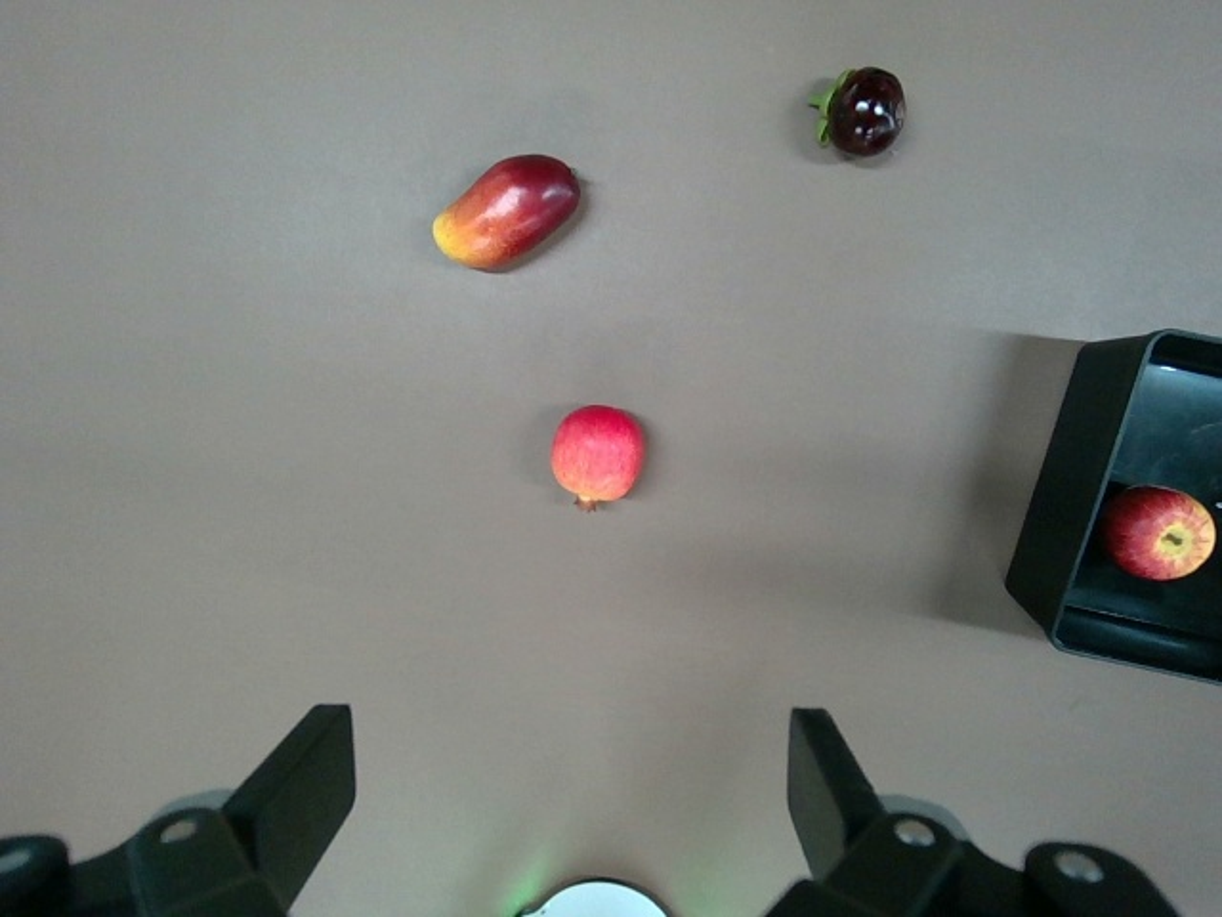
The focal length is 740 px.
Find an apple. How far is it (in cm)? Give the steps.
Pixel: (1156, 530)
Edge pixels: (1157, 488), (1157, 579)
Apparent span = 579 - 488 = 91 px
Real span ≈ 7.2 cm
Depth = focal length * real span / apparent span = 740 * 7.2 / 91 = 58.5 cm
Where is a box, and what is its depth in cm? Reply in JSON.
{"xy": [1165, 415], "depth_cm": 60.8}
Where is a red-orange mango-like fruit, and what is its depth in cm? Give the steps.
Pixel: (524, 199)
Edge pixels: (454, 259), (565, 162)
Apparent span = sqrt((565 - 454)^2 + (259 - 162)^2) = 147 px
Real span ≈ 11.5 cm
Depth = focal length * real span / apparent span = 740 * 11.5 / 147 = 57.9 cm
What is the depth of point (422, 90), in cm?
60.9
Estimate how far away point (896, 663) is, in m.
0.667
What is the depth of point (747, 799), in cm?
70.2
